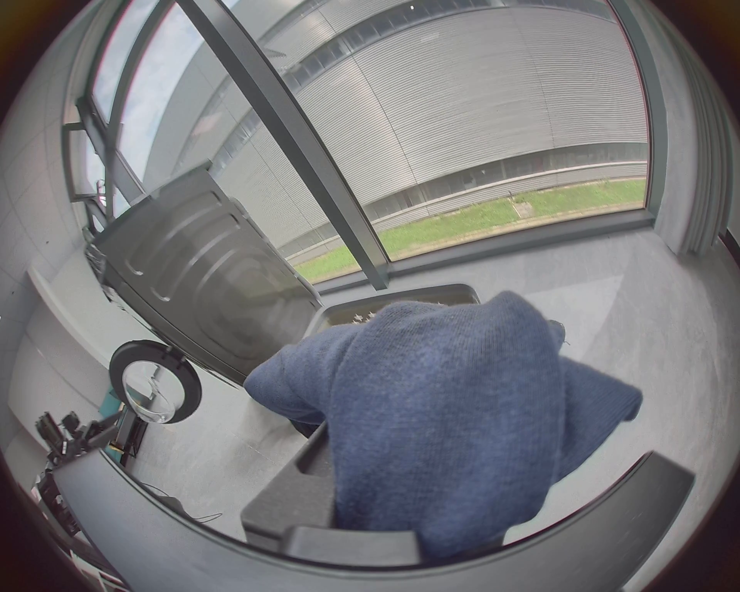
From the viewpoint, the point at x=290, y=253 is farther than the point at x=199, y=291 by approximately seventy-seven centimetres.
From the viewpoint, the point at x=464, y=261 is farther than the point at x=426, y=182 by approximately thirteen centimetres.
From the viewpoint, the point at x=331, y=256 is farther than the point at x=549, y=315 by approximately sixty centimetres.
